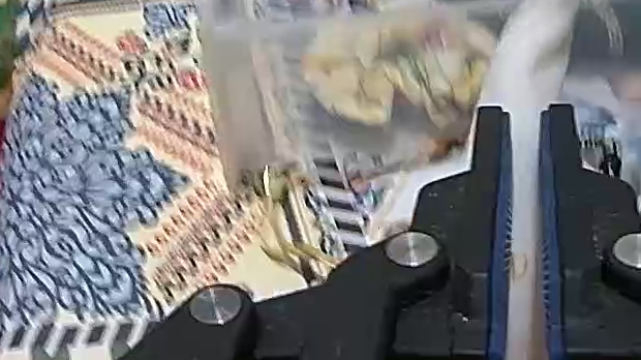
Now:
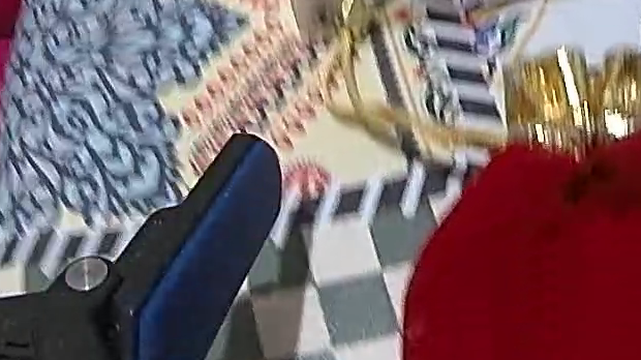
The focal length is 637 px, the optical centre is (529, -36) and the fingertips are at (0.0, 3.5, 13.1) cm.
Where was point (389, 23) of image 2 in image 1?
[293, 187]
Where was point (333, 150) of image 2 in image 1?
[256, 276]
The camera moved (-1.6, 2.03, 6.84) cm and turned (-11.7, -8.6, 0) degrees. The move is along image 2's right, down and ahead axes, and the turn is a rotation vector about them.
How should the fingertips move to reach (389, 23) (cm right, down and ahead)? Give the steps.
In image 1: (293, 187)
Lens distortion: too large to triangulate
Depth by eye: about 17.2 cm
Right of the camera = (x - centre x) * depth / focal length = (389 - 529) * 17.2 / 637 = -3.8 cm
Down from the camera = (y - centre y) * depth / focal length = (23 - (-36)) * 17.2 / 637 = 1.6 cm
Offset = (right, down, depth) - fingertips = (-3.8, 1.6, 17.2) - (0.0, 3.5, 13.1) = (-3.8, -1.9, 4.1) cm
Would the fingertips close on that exact spot? no
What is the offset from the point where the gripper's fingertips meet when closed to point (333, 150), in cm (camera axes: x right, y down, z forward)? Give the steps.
In image 1: (256, 276)
Lens distortion: too large to triangulate
Depth by eye: about 14.2 cm
Right of the camera: about -4.7 cm
Down from the camera: about 4.4 cm
Offset = (right, down, depth) - fingertips = (-4.7, 4.4, 14.2) - (0.0, 3.5, 13.1) = (-4.7, 0.9, 1.1) cm
Would the fingertips close on that exact spot? maybe
